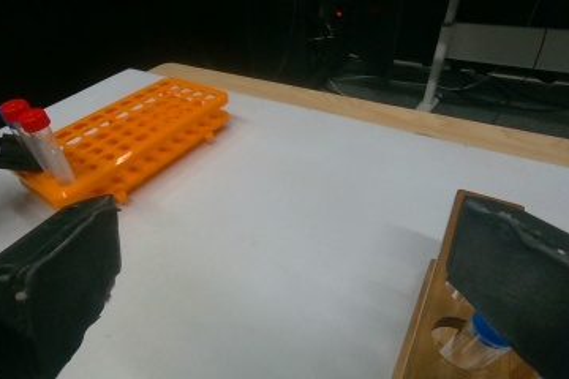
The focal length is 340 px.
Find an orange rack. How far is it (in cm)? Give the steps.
Pixel: (125, 139)
Endpoints: (36, 193), (226, 98)
Apparent size = sqrt((226 - 36)^2 + (193 - 98)^2) = 212 px
Physical size ≈ 23.6 cm
Depth = focal length * physical size / apparent size = 340 * 23.6 / 212 = 37.8 cm
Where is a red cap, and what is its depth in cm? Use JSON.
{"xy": [35, 122], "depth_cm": 27.2}
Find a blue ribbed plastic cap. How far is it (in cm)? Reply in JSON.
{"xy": [489, 340], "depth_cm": 11.8}
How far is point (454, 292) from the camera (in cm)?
15.9
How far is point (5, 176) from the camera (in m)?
0.427
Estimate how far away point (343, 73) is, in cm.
206.1
